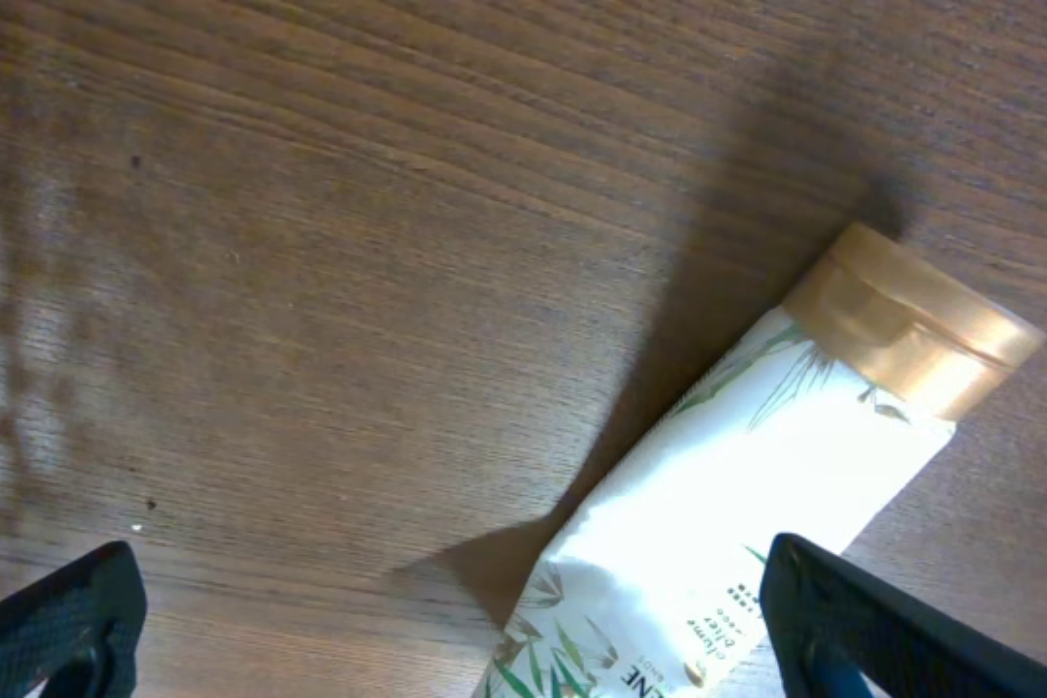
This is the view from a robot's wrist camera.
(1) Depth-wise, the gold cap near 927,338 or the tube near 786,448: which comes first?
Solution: The gold cap.
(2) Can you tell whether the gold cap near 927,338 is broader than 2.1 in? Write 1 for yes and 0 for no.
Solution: 0
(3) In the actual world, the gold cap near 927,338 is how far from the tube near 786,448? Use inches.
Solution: 1.6 in.
